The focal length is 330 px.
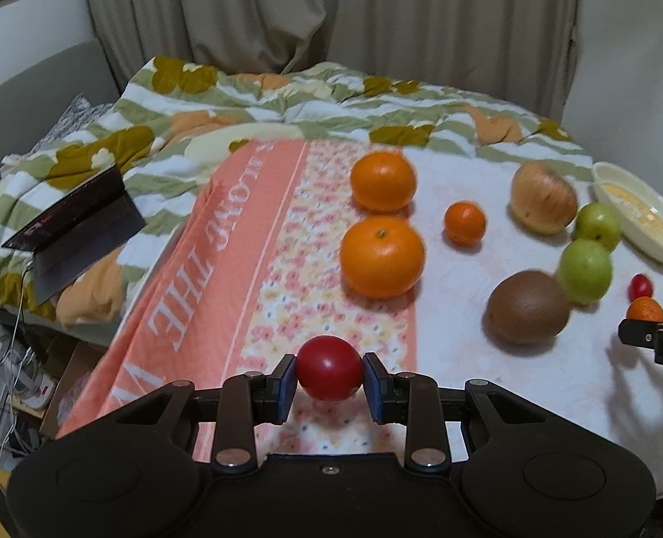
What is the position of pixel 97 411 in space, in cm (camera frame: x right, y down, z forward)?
(-11.9, 7.1, 12.5)

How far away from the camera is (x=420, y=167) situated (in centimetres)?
35.0

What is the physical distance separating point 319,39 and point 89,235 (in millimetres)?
1163

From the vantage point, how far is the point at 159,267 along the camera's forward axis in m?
0.199

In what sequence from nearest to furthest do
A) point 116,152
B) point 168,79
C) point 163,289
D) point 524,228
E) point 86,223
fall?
point 163,289 < point 524,228 < point 86,223 < point 116,152 < point 168,79

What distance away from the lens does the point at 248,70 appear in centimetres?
119.7

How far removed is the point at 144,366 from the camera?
0.153 m

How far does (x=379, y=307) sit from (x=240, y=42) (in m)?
1.359

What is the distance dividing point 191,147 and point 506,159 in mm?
807

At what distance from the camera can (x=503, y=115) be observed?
2.980 feet

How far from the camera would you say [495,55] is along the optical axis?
1116 millimetres

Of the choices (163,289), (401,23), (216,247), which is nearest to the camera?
(163,289)

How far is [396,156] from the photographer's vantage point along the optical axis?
10.84 inches

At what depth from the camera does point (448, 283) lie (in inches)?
9.32

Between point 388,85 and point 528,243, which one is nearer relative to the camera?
point 528,243

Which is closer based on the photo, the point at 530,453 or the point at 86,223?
the point at 530,453

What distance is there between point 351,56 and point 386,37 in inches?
6.96

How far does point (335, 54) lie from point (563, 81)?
3.347 ft

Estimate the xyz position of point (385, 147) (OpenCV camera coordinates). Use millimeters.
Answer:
(65, -148, 379)

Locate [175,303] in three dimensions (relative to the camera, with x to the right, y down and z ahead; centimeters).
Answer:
(-9.8, 2.1, 19.3)

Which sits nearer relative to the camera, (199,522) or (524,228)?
(199,522)

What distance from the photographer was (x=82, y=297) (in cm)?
49.5

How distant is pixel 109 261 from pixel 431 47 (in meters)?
1.415
